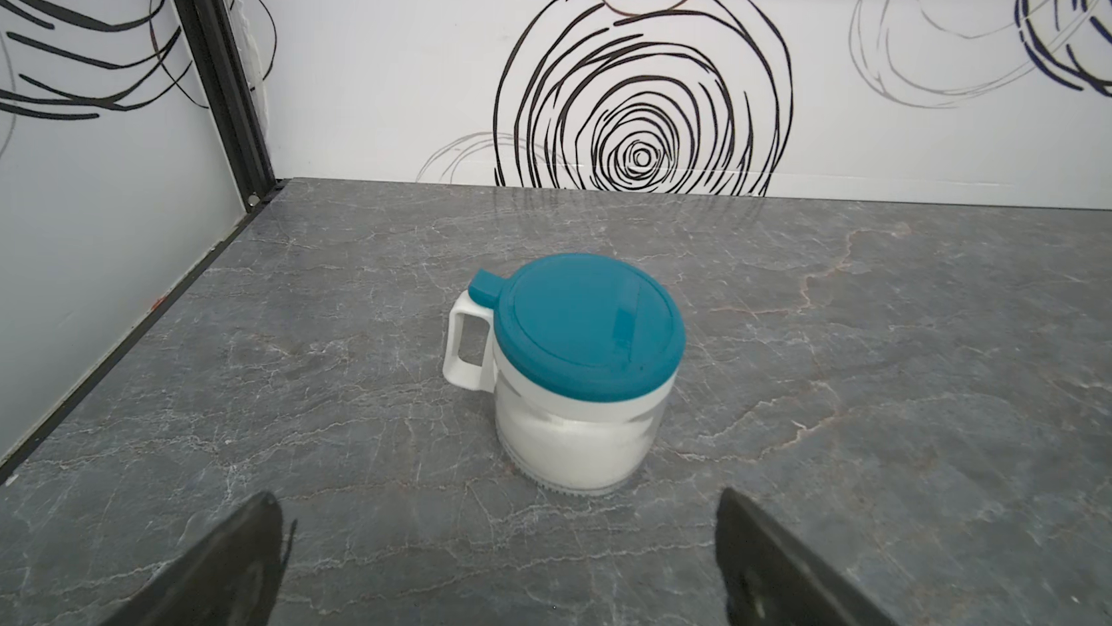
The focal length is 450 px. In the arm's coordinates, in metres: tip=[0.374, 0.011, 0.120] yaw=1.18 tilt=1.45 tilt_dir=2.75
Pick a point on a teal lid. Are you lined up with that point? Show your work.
Teal lid: at (586, 328)
Going straight down, the gripper lands: below the picture
Error right in the picture ≈ 0.039 m
Error up in the picture ≈ 0.093 m
Picture right, in the arm's axes = (cos(yaw), sin(yaw)) = (cos(1.18), sin(1.18)) = (0.381, 0.925)
Picture up, in the arm's axes = (-sin(yaw), cos(yaw)) = (-0.925, 0.381)
Move = error right × picture right + error up × picture up = 0.039 × (0.381, 0.925) + 0.093 × (-0.925, 0.381) = (-0.071, 0.072) m
Target = tip + move = (0.374, 0.011) + (-0.071, 0.072) = (0.303, 0.083) m
Length of the move = √((-0.071)² + 0.072²) = 0.101 m
Lined up (within 0.02 m)? 0.101 ≥ 0.02, so no
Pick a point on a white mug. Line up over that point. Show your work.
White mug: at (572, 438)
Going straight down, the gripper lands: below the picture
Error right in the picture ≈ 0.032 m
Error up in the picture ≈ 0.066 m
Picture right, in the arm's axes = (cos(yaw), sin(yaw)) = (cos(1.18), sin(1.18)) = (0.381, 0.925)
Picture up, in the arm's axes = (-sin(yaw), cos(yaw)) = (-0.925, 0.381)
Move = error right × picture right + error up × picture up = 0.032 × (0.381, 0.925) + 0.066 × (-0.925, 0.381) = (-0.049, 0.055) m
Target = tip + move = (0.374, 0.011) + (-0.049, 0.055) = (0.325, 0.066) m
Length of the move = √((-0.049)² + 0.055²) = 0.074 m
Lined up before the move (within 0.02 m)? 0.074 ≥ 0.02, so no
